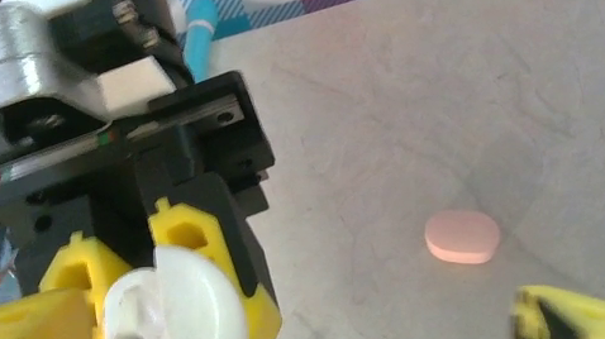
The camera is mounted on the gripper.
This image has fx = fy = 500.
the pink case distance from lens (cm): 41
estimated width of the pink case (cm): 6
